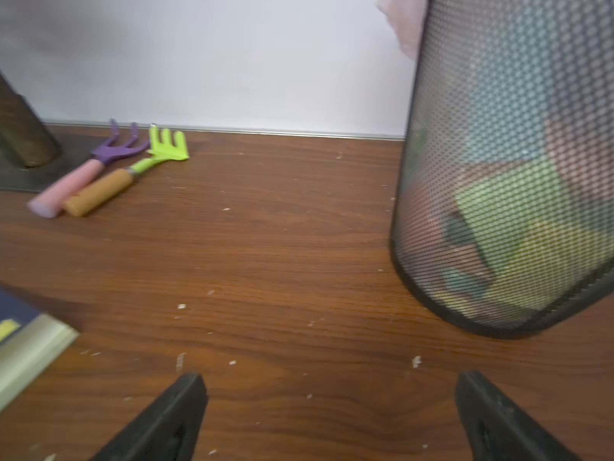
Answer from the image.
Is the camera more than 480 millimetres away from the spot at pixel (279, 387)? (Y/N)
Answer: N
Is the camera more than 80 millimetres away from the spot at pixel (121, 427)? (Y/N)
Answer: Y
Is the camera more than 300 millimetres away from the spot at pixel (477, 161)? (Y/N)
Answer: N
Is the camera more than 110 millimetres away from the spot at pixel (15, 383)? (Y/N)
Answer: Y
